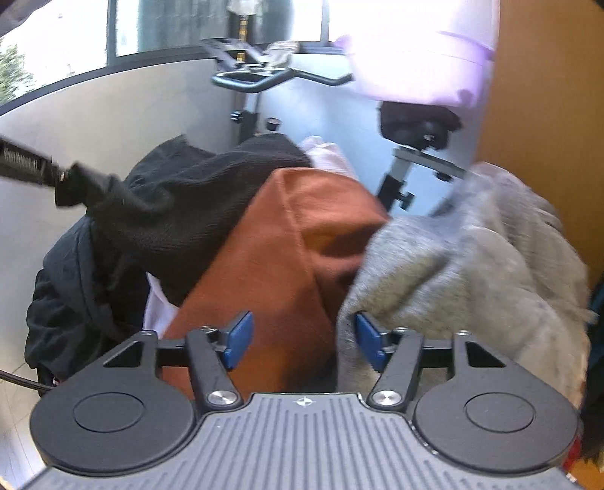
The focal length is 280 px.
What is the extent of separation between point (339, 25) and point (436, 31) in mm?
794

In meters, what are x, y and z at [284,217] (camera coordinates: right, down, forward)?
(-0.017, -0.030, 0.234)

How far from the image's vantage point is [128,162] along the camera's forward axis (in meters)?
1.034

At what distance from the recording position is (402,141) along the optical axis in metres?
0.621

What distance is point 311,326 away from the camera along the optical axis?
19.5cm

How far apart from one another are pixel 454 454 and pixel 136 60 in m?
1.482

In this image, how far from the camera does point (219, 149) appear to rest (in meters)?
1.433

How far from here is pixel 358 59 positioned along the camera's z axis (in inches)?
21.53

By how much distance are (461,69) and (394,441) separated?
0.647 metres

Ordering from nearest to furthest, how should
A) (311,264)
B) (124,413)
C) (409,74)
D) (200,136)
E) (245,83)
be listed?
(124,413) < (311,264) < (409,74) < (245,83) < (200,136)

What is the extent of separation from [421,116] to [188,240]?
564mm

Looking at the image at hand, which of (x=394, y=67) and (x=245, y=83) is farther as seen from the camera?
(x=245, y=83)

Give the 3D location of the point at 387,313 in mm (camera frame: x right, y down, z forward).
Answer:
(40, 30, 132)

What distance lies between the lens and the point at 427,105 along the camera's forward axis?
1.697 feet

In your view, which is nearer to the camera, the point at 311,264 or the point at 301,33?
the point at 311,264

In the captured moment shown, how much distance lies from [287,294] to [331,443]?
0.162 meters

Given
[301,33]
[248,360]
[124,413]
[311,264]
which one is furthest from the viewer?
[301,33]

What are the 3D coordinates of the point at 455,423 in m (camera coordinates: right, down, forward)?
(0.032, 0.036, 0.045)

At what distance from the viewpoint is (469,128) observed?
58.4 centimetres

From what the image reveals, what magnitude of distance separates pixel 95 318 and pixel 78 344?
37 mm

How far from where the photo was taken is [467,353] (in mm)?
79

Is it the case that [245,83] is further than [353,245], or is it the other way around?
[245,83]

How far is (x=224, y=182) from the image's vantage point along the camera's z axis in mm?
257
